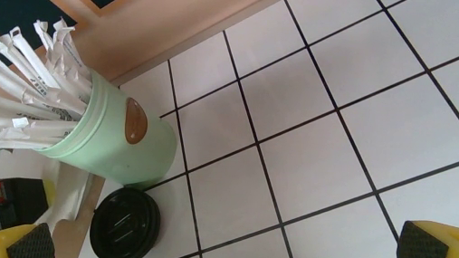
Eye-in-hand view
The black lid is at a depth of 17.5 in.
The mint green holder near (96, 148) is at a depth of 14.9 in.
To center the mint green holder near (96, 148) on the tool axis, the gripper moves 5.1 in left and 5.2 in down.
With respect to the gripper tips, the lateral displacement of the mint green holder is 5.1 in left.
